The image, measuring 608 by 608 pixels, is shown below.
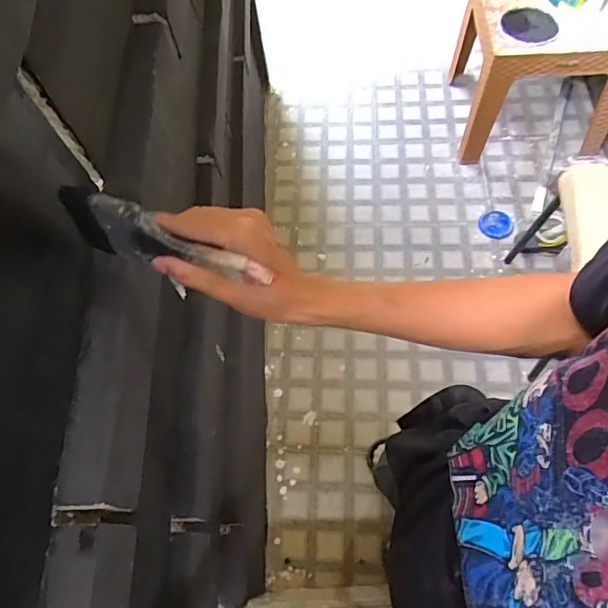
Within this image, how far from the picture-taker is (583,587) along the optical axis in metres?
0.235

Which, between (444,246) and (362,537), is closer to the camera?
(362,537)

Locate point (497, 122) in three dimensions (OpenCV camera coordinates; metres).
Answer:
(0.763, -0.714, 1.990)

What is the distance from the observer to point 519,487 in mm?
318

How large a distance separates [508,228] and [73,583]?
175.7 cm

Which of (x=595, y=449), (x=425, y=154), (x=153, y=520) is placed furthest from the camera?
(x=425, y=154)

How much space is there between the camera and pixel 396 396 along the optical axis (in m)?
1.531

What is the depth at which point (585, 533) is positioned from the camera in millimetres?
245

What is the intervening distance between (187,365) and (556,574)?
0.591 metres

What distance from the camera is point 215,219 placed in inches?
16.02

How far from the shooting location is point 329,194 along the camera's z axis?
1.892 meters

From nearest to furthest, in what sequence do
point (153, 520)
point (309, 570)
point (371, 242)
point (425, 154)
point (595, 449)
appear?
1. point (595, 449)
2. point (153, 520)
3. point (309, 570)
4. point (371, 242)
5. point (425, 154)

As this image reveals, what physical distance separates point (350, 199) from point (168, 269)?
1.539 metres

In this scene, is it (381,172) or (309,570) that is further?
(381,172)

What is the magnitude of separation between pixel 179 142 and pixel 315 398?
933 mm

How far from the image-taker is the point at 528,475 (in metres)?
0.311

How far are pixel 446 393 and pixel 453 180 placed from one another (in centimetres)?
153.3

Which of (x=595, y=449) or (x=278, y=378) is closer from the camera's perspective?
(x=595, y=449)

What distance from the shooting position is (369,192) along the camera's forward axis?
1.881 metres

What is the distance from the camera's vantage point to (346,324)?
452 millimetres

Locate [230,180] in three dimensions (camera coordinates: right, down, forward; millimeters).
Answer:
(-150, -251, 1028)

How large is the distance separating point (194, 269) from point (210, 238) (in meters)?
0.029

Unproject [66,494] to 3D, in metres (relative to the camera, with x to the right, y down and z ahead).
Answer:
(-0.196, 0.158, 0.417)
